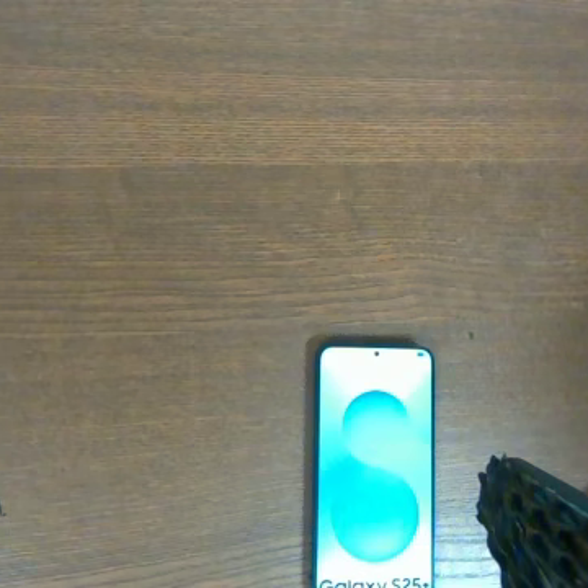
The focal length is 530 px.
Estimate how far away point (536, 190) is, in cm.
37.0
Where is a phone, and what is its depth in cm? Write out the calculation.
Location: (374, 378)
Opposite edges: (316, 465), (433, 465)
Size in the image = 433 - 316 = 117 px
Real size ~ 7.5 cm
Depth = focal length * real size / size in the image = 530 * 7.5 / 117 = 34.0 cm
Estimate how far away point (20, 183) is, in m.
0.325
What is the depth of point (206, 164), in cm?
34.2
